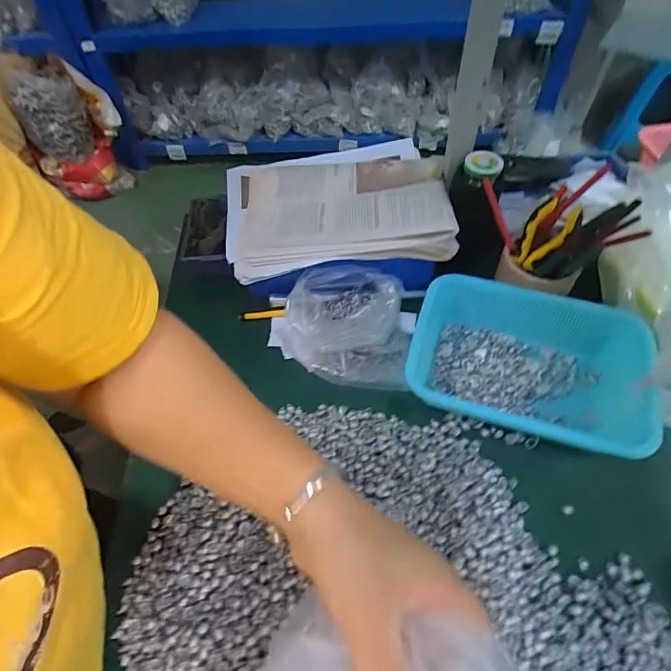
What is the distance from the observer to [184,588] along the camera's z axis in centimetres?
41.6

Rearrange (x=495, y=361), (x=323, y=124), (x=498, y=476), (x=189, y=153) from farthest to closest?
(x=189, y=153), (x=323, y=124), (x=495, y=361), (x=498, y=476)

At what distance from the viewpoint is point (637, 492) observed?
18.72 inches

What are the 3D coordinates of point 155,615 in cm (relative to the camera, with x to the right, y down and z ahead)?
(-16.9, 26.3, 41.1)

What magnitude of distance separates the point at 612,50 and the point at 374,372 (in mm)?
1538

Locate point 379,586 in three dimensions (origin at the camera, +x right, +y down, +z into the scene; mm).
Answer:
(22, 123, 213)

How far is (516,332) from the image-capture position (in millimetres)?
591

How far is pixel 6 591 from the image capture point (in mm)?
181

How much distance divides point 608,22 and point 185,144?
6.425ft

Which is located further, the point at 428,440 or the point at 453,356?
the point at 453,356

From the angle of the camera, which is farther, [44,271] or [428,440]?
[428,440]

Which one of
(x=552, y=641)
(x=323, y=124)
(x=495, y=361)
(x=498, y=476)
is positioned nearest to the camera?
(x=552, y=641)

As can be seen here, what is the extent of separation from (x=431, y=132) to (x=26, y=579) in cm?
206.3

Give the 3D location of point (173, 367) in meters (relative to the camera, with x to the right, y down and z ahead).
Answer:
(-0.104, 0.021, 0.280)

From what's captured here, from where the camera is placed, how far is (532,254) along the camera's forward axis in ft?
1.793

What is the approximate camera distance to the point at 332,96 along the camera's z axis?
2.180 m

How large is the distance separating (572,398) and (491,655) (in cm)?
40.8

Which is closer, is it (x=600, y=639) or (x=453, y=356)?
(x=600, y=639)

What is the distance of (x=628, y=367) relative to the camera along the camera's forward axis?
1.781 ft

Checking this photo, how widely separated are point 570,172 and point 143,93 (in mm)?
2447

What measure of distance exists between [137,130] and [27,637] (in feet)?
9.007

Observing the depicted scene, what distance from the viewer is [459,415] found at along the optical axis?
531 mm

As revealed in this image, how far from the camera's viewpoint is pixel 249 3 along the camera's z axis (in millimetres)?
2299
